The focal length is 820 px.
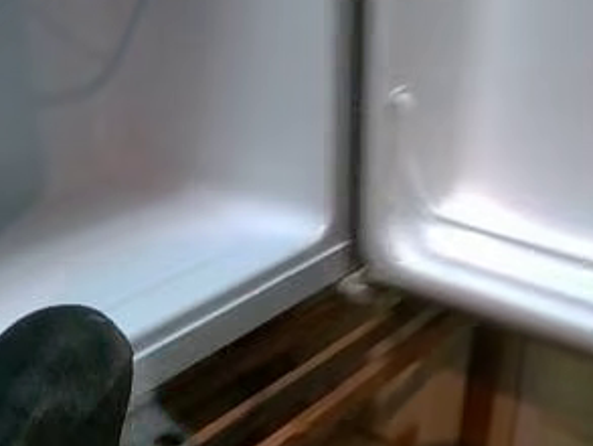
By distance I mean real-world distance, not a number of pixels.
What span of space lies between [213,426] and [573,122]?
0.22 m

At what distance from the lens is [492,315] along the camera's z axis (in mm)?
407

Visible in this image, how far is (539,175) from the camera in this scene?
414mm

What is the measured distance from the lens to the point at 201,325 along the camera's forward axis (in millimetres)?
421

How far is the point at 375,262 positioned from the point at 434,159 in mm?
67

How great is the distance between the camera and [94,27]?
54.1 cm

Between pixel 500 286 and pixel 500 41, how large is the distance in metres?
0.12

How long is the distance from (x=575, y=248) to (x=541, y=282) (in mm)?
28

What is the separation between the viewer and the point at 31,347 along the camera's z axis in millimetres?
84

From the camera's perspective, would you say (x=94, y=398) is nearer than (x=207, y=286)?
Yes

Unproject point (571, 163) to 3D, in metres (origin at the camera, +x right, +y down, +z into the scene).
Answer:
(0.133, -0.029, 0.400)

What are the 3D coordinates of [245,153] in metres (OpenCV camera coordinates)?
(-0.032, -0.044, 0.529)

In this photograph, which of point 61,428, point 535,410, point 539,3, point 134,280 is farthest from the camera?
point 535,410

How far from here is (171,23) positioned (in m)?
0.52

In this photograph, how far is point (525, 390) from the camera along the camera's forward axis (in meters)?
0.64

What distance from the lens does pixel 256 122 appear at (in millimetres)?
517

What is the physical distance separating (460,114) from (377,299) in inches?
4.76

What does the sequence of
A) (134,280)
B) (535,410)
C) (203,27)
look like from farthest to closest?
(535,410) → (203,27) → (134,280)

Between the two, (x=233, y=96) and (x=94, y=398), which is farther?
(x=233, y=96)

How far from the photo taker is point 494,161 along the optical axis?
428mm

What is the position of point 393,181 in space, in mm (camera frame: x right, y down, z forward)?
(51, -22, 435)

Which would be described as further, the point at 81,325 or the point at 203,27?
the point at 203,27

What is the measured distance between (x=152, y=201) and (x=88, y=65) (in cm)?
9.8
